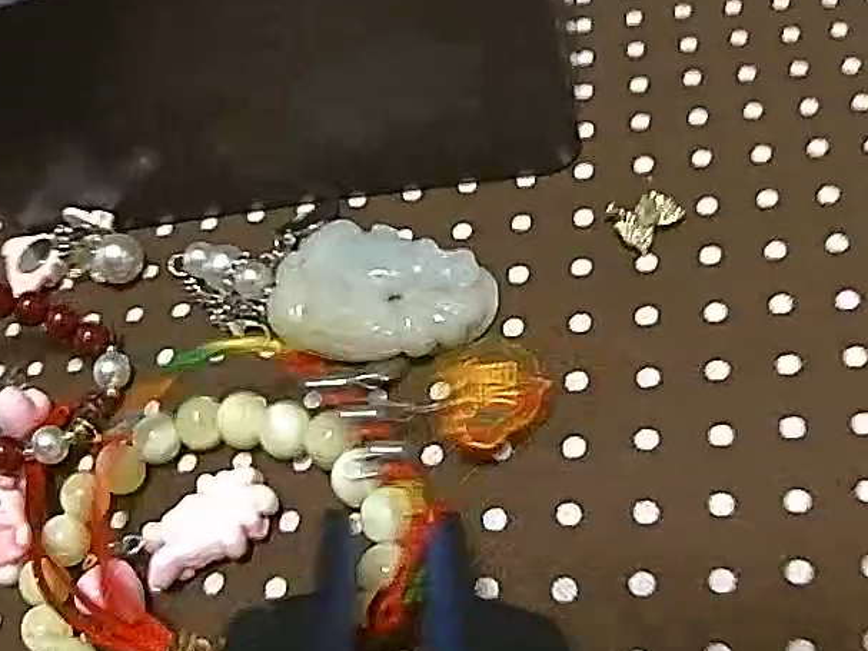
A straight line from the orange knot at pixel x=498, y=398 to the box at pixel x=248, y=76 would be 7.6 centimeters long.
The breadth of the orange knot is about 1.9 centimeters.
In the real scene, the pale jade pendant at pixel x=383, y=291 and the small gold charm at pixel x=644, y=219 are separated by 4.9 centimeters, point to point.
